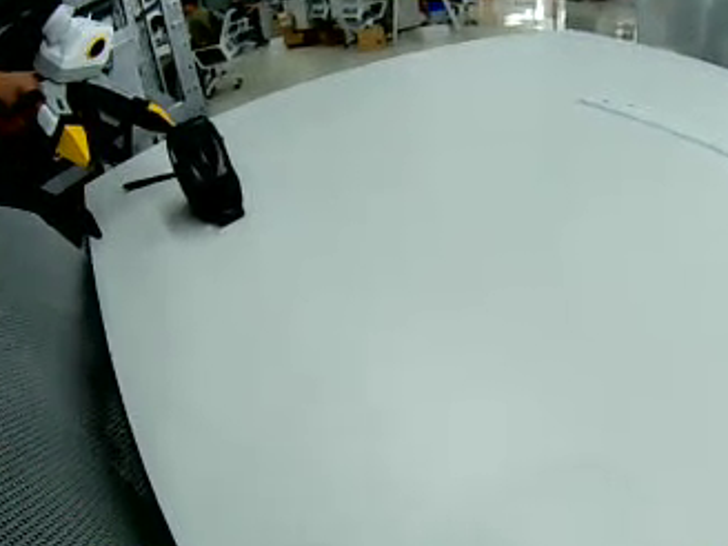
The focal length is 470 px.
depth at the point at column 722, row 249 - 25.9 centimetres.
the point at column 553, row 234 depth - 29.7 centimetres.
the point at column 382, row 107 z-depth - 53.6 centimetres.
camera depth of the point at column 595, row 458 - 17.3 centimetres.
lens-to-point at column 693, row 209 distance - 29.8 centimetres.
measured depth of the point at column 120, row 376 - 26.9 centimetres.
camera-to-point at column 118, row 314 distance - 32.1 centimetres.
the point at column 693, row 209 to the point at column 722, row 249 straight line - 5.1 centimetres.
